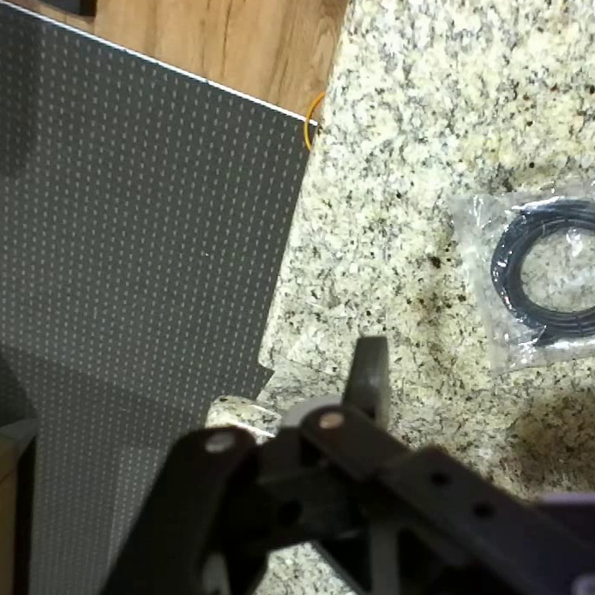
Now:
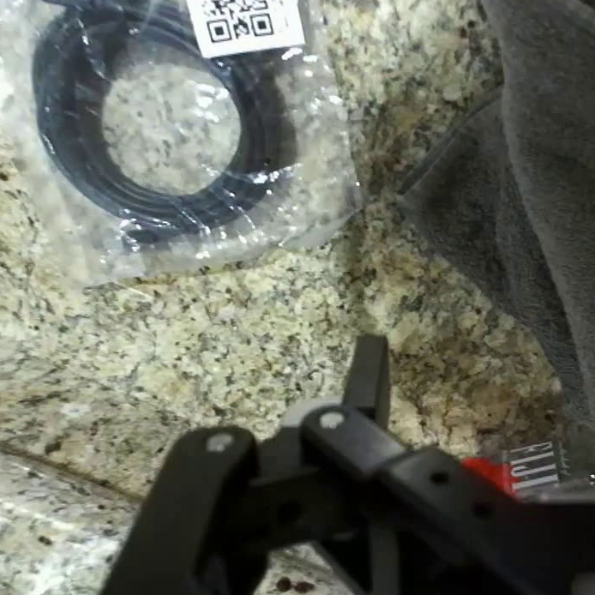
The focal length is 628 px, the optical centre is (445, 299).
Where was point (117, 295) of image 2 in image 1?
[510, 375]
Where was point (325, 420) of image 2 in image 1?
on the gripper
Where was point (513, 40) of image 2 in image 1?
out of view
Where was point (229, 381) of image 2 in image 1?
[580, 428]
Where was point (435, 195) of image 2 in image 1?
out of view
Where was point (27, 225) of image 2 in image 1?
[458, 334]
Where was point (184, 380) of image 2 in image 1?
[548, 429]
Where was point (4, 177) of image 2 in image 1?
[449, 305]
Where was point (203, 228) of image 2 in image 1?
[589, 333]
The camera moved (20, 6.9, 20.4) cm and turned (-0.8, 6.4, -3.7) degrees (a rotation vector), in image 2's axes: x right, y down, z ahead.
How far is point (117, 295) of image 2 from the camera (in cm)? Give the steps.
Match in image 1: (510, 375)
Lens distortion: small
Without the rotation = (510, 375) rotated by (0.8, -6.4, 3.7) degrees = (435, 368)
Disparity in x = 435 − 117 = 318 px
Pixels from centre = 435 − 445 = -10 px
Depth = (focal length × move right − pixels from centre × move ahead) ÷ disparity = (628 × 20 − (-10) × 20.4) ÷ 318 = (12560 − (-204)) ÷ 318 = 12764 ÷ 318 = 40.1 cm
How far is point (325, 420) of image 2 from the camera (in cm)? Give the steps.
Match in image 1: it moves with the camera, so can't triangulate
Estimated depth ≈ 11.4 cm
